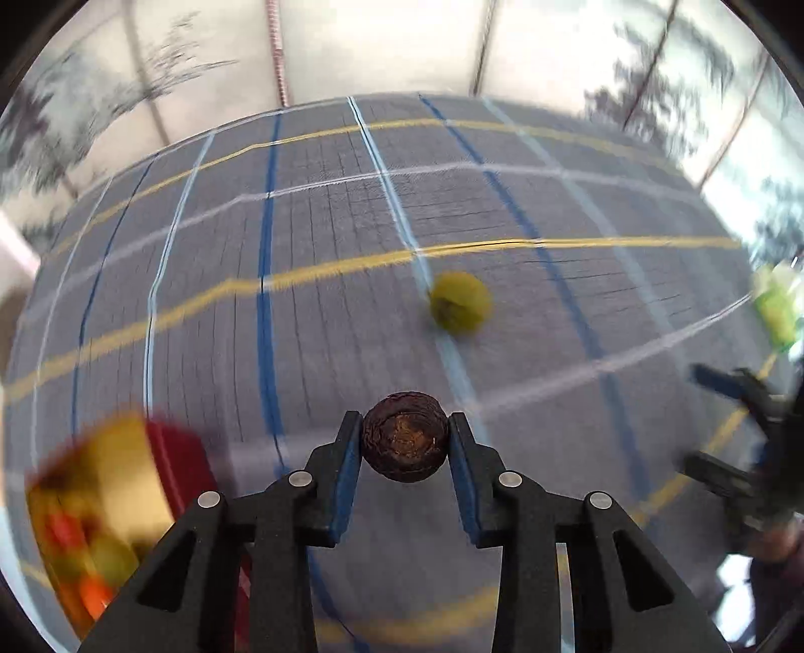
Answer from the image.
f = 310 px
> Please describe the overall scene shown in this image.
A black two-fingered gripper holds a dark brown, wrinkled round object above a grey cloth patterned with blue, yellow and white lines. A yellowish-green round object rests on the cloth, and an open box containing colourful items stands at the lower left. Pale panels with dark, plant-like patterns appear in the background, and part of another dark device is visible at the right.
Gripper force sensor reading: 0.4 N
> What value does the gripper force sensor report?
The gripper force sensor reports 0.4 N.
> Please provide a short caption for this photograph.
Gripper holding a dark, wrinkled round object
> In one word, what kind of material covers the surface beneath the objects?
Fabric
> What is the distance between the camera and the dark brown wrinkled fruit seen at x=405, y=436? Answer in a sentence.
I'd say 10.5 cm.
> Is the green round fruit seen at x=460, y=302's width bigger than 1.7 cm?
Yes
